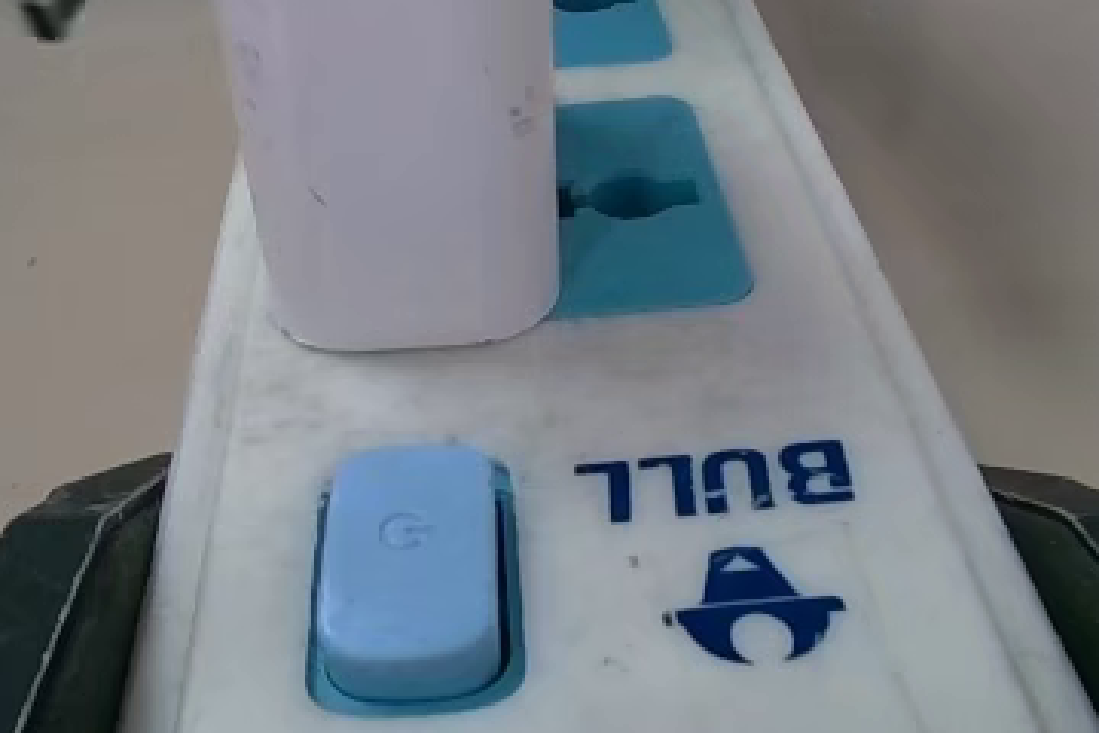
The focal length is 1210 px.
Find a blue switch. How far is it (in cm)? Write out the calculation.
Pixel: (404, 594)
Edge pixels: (319, 575), (499, 575)
Span in pixels = 499 − 319 = 180 px
Real span ≈ 1.1 cm
Distance from the camera = focal length × real span ÷ span in pixels = 1210 × 1.1 ÷ 180 = 7.4 cm
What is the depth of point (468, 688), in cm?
7.0
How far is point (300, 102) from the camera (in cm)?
8.1
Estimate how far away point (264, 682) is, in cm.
7.1
